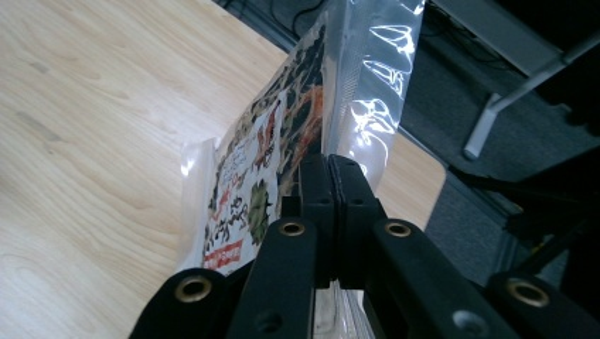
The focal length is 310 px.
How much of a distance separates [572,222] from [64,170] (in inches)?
54.20

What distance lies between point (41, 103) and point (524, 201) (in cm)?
146.4

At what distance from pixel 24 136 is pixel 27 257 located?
5.84 inches

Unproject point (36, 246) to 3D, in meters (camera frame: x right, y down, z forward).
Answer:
(-0.284, 0.084, 0.330)

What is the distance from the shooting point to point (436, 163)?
1.686 feet

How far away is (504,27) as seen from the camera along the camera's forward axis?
4.144ft

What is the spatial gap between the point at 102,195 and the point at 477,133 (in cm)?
143.6

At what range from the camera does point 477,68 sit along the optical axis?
5.220 ft

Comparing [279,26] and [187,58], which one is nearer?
[187,58]

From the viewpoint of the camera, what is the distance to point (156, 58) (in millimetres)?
457

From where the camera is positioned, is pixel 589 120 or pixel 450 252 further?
pixel 589 120

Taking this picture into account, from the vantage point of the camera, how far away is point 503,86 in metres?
1.589

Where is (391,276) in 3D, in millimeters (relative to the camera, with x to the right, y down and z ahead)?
(19, 22, 62)

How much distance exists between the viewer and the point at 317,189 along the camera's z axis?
0.283ft

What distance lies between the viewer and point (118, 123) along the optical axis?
40.5cm

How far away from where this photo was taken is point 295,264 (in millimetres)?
61

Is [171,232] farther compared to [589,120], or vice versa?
[589,120]
